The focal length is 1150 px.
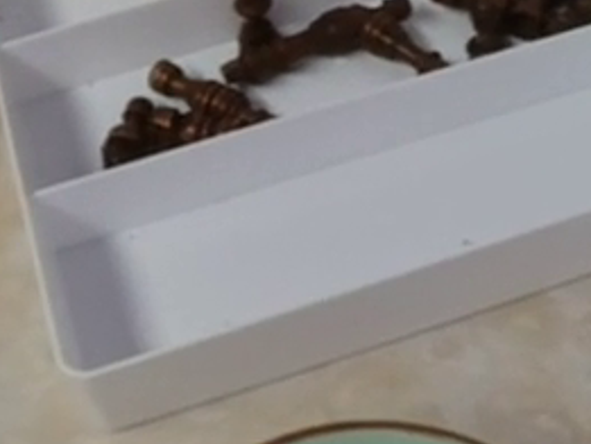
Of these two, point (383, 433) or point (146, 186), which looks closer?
point (383, 433)

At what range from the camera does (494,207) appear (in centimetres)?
40.7

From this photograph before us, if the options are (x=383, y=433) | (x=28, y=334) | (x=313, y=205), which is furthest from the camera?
(x=313, y=205)

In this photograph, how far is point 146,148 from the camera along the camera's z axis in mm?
426

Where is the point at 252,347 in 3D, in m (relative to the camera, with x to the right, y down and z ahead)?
(-0.013, 0.039, 0.354)

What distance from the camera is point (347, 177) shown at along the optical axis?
42.3 cm

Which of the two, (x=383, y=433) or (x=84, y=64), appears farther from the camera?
(x=84, y=64)

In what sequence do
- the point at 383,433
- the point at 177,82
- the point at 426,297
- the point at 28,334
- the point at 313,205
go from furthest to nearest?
the point at 177,82
the point at 313,205
the point at 28,334
the point at 426,297
the point at 383,433

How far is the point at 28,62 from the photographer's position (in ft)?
1.486

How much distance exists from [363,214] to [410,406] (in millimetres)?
80

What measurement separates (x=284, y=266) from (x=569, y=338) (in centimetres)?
10.0

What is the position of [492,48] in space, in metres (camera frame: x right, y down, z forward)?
(0.077, -0.067, 0.444)

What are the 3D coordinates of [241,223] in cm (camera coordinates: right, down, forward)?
(-1.9, 0.0, 41.3)

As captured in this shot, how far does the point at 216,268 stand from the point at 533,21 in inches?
6.26

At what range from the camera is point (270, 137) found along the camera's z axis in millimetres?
406

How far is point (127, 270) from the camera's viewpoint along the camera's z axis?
0.404 m

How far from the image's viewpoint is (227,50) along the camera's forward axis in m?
0.470

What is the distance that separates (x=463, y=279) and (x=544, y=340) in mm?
36

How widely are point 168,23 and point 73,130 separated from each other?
0.058m

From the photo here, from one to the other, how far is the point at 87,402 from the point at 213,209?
0.088 m

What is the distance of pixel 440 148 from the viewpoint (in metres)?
0.427

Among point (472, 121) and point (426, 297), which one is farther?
point (472, 121)

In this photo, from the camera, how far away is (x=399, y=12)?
45.9 cm
